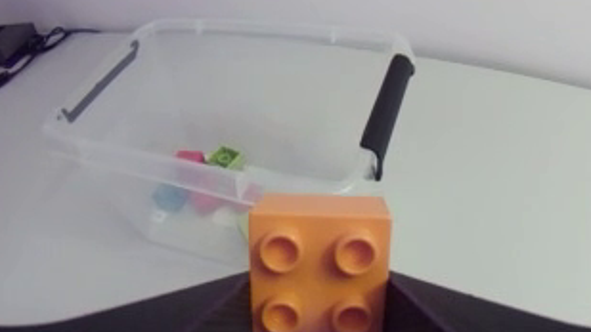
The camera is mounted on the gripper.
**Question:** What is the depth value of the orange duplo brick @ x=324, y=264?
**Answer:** It's 9.3 centimeters away.

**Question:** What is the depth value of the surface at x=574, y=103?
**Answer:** It's 51.4 centimeters away.

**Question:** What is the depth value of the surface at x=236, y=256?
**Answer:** It's 41.9 centimeters away.

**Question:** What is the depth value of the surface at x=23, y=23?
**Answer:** It's 89.2 centimeters away.

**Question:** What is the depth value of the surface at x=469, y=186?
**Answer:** It's 44.7 centimeters away.

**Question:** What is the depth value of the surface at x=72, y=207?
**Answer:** It's 51.0 centimeters away.

